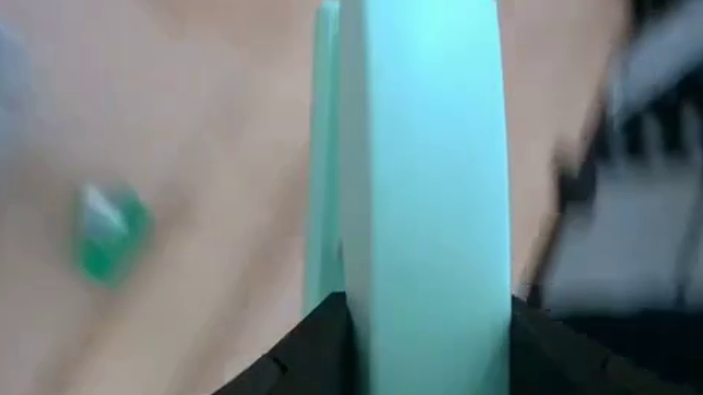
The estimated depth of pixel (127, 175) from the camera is 22.1 cm.
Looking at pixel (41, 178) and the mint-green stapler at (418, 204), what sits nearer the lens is the mint-green stapler at (418, 204).
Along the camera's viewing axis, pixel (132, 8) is 22.7 cm out.
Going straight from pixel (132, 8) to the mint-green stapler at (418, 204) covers 19.5 cm.
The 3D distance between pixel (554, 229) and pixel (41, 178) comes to 32.2 cm.
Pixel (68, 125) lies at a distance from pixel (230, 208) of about 7.6 cm.
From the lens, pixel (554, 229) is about 36.1 cm away.
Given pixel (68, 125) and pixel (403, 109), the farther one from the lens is pixel (68, 125).
